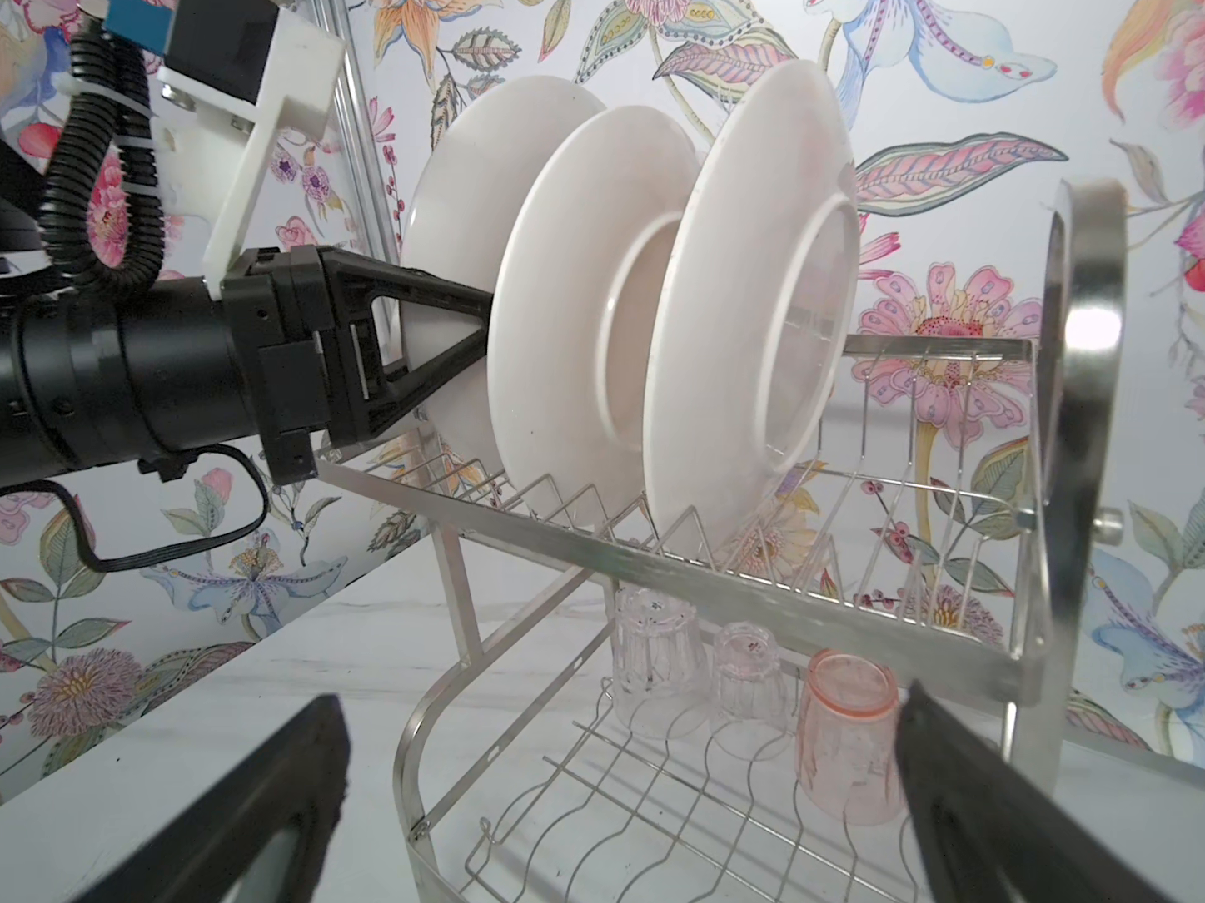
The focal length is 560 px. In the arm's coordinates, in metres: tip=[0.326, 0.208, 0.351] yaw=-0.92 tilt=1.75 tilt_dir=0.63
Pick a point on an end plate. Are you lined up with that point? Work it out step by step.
End plate: pixel (455, 182)
Going straight down, the gripper lands: below the picture
Offset right in the picture: about -0.055 m
Offset up in the picture: about 0.183 m
Picture right, in the arm's axes = (cos(yaw), sin(yaw)) = (cos(-0.92), sin(-0.92)) = (0.606, -0.796)
Picture up, in the arm's axes = (-sin(yaw), cos(yaw)) = (0.796, 0.606)
Move = offset right * picture right + offset up * picture up = -0.055 * (0.606, -0.796) + 0.183 * (0.796, 0.606) = (0.112, 0.155) m
Target = tip + move = (0.326, 0.208) + (0.112, 0.155) = (0.438, 0.363) m
Length of the move = sqrt(0.112^2 + 0.155^2) = 0.191 m
Lined up (within 0.02 m)? 0.191 >= 0.02, so no
